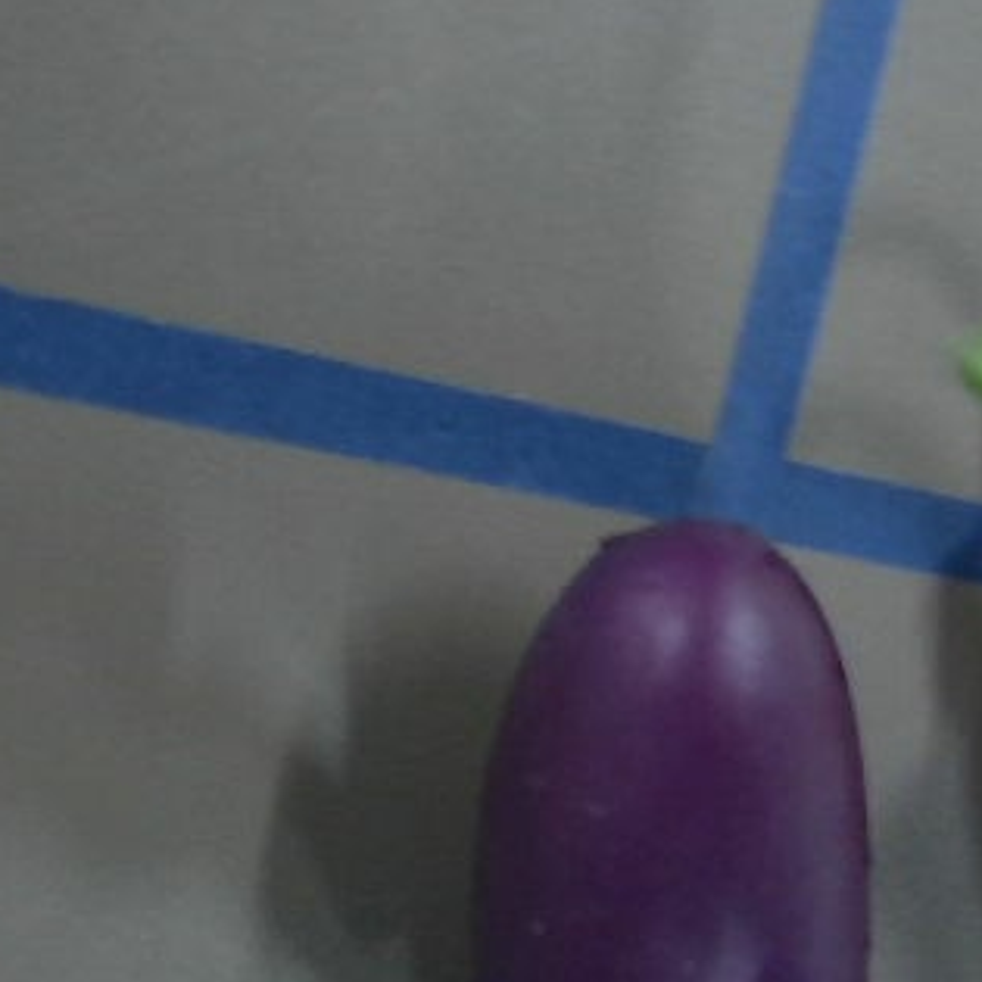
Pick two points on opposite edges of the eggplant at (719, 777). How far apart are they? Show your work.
True span: about 3.6 cm
Edges: (487, 777), (861, 777)
Apparent span = 861 - 487 = 374 px
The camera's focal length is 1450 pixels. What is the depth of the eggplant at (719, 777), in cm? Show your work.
Depth = focal length * true span / apparent span = 1450 * 3.6 / 374 = 14.0 cm
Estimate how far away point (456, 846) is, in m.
0.165
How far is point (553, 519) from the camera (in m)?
0.165
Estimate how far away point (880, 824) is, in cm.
18.1
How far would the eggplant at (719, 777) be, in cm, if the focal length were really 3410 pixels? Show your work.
Depth = focal length * true span / apparent span = 3410 * 3.6 / 374 = 32.8 cm
